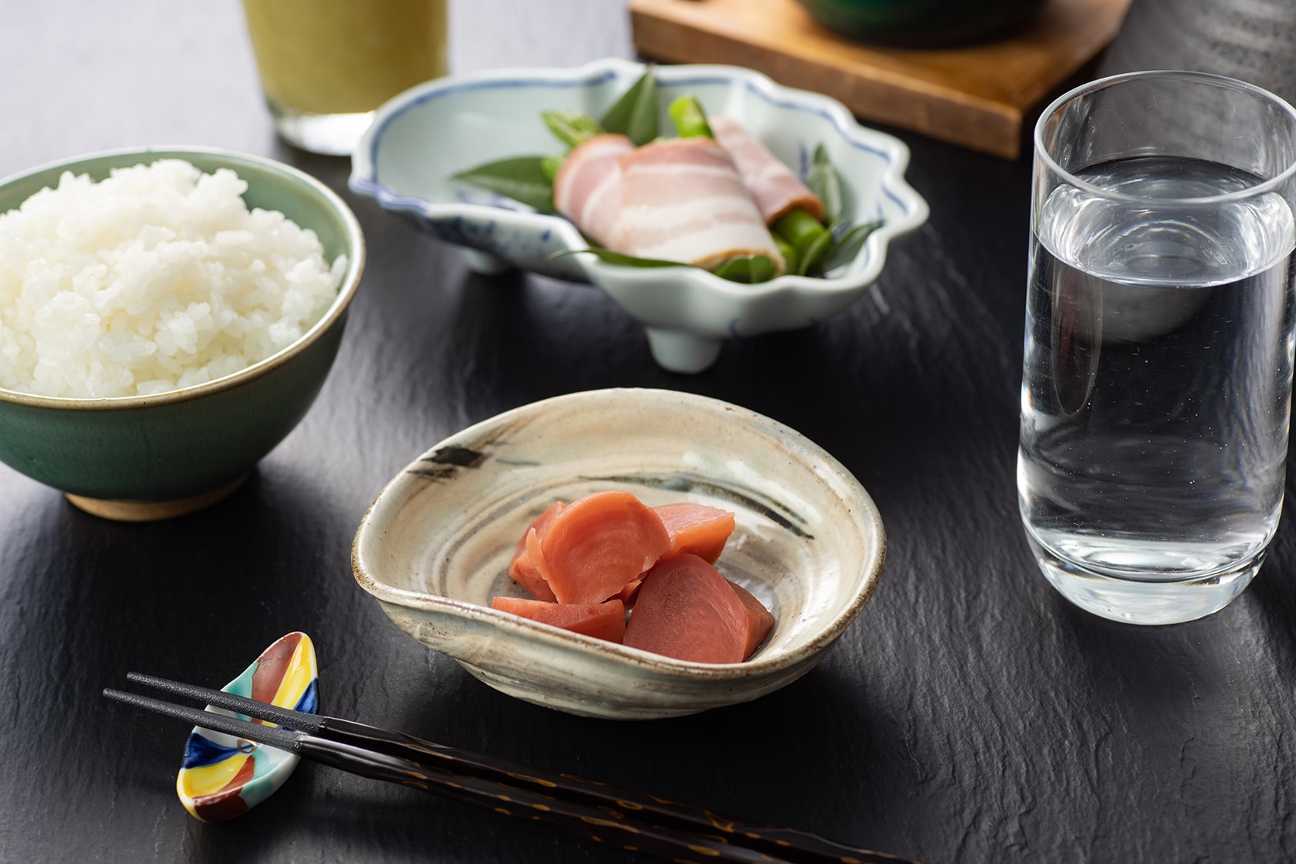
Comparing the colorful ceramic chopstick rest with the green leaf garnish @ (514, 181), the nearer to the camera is the colorful ceramic chopstick rest.
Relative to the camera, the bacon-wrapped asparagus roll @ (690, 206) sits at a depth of 22.1 inches.
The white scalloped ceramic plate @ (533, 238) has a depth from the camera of 22.2 inches.
